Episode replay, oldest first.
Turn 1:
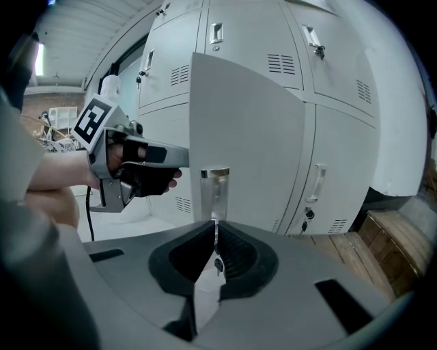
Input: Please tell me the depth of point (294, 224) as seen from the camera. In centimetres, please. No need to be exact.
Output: That's 26 centimeters.
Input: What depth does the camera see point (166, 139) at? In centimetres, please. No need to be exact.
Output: Looks like 32 centimeters.
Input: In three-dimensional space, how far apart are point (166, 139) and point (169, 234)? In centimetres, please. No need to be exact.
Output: That's roughly 32 centimeters.
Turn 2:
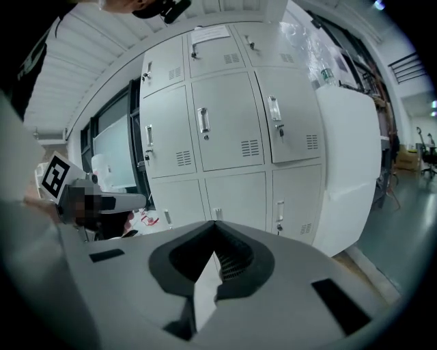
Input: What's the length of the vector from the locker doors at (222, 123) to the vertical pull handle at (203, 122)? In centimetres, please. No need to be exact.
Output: Roughly 8 centimeters.
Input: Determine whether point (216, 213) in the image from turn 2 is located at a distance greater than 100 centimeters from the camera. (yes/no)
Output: no
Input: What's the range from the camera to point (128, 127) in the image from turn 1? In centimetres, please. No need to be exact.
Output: Roughly 12 centimeters from the viewpoint.
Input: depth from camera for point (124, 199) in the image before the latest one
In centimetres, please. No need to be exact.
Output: I'd say 11 centimeters.
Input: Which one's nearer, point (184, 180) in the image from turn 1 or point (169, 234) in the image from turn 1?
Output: Looks like point (169, 234) in the image from turn 1.
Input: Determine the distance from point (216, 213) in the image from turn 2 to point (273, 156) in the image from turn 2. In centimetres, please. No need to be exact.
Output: I get 36 centimeters.
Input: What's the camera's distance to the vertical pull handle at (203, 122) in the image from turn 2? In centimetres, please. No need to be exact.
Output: Depth: 40 centimeters.
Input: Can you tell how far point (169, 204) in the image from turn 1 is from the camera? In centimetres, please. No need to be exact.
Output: Around 39 centimeters.
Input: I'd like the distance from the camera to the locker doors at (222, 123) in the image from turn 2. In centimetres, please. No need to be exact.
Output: Maybe 40 centimeters.
